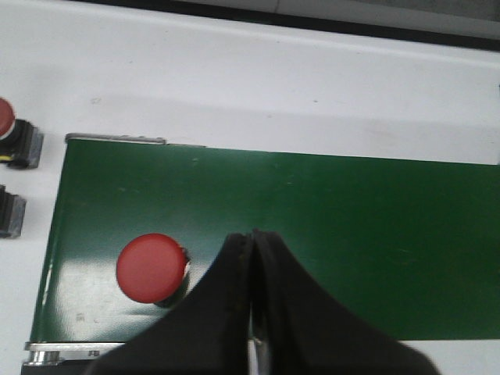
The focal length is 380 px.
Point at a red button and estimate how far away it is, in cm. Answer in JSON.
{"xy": [151, 263], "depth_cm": 22.0}
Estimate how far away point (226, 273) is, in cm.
9.2
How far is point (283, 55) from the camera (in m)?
0.43
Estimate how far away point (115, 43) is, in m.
0.41
